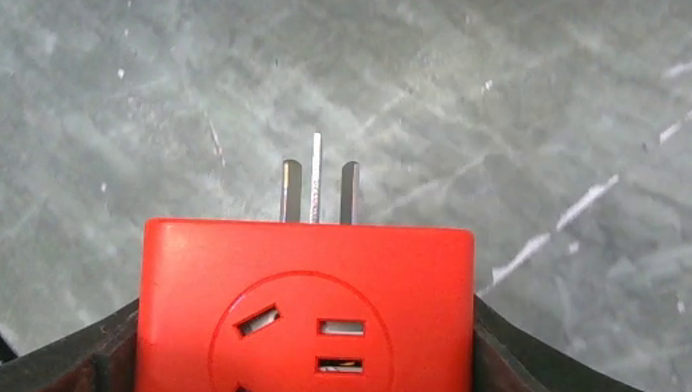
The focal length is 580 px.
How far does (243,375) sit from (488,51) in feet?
0.449

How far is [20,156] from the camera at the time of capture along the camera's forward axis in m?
0.235

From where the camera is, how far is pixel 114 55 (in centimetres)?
22.2

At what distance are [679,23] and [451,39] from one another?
6.8 centimetres

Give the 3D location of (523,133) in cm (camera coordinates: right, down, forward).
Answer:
(5.7, -2.0, 19.0)

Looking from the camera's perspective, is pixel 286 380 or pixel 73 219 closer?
pixel 286 380

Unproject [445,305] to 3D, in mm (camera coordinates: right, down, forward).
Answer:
(17, 19, 99)

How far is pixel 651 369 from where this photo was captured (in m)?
0.183

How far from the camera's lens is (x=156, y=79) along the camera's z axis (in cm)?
21.9

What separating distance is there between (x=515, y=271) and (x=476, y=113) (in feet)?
0.176

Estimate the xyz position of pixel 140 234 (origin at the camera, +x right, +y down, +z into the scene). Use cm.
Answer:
(-8.0, 1.5, 22.3)

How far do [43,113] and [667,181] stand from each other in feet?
0.748

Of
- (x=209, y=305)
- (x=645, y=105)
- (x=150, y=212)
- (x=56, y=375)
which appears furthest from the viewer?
(x=150, y=212)

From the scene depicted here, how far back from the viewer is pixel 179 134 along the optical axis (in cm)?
21.8

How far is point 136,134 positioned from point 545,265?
156mm

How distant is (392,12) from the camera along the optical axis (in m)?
0.198

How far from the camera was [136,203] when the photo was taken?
22.3 centimetres

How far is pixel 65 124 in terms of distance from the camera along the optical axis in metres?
0.229

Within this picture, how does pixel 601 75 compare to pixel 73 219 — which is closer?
pixel 601 75

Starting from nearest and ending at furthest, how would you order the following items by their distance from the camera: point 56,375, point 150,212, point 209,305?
point 56,375
point 209,305
point 150,212

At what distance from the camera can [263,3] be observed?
20.8cm

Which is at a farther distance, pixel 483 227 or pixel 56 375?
pixel 483 227
